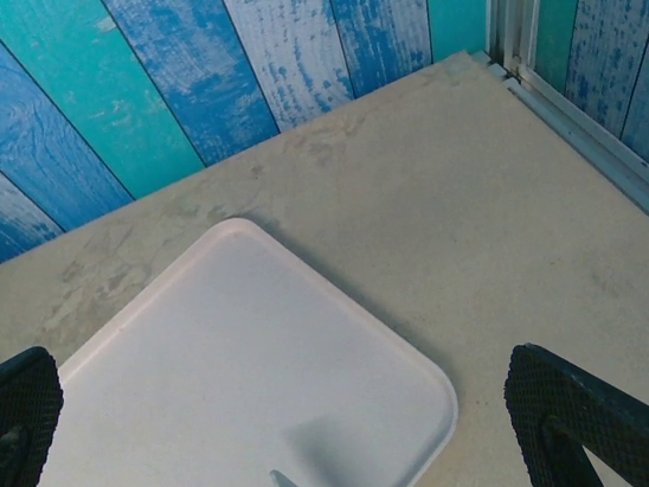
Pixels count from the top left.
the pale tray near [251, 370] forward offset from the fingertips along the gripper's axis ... 19cm.
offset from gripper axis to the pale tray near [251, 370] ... Left: 2cm and down: 20cm.
